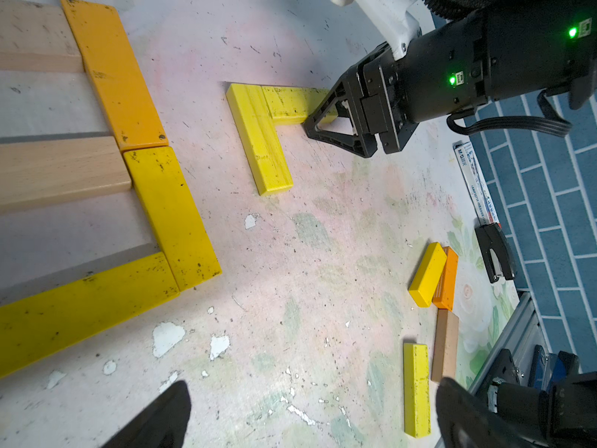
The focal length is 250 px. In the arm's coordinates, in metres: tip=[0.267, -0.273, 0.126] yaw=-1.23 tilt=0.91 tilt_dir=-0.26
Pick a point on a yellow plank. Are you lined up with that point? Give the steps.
Yellow plank: pixel (18, 333)
Where the gripper would land, going straight down: (221, 346)
Offset right in the picture ~ -0.102 m
Offset up in the picture ~ 0.015 m
Picture right, in the arm's axes = (cos(yaw), sin(yaw)) = (cos(-1.23), sin(-1.23)) = (0.334, -0.942)
Picture up, in the arm's axes = (-sin(yaw), cos(yaw)) = (0.942, 0.334)
Move = offset right * picture right + offset up * picture up = -0.102 * (0.334, -0.942) + 0.015 * (0.942, 0.334) = (-0.020, 0.101) m
New position = tip + move = (0.267, -0.273) + (-0.020, 0.101) = (0.247, -0.172) m
Distance to move = sqrt((-0.020)**2 + 0.101**2) = 0.103 m
Lined up (within 0.02 m)? 0.103 >= 0.02, so no
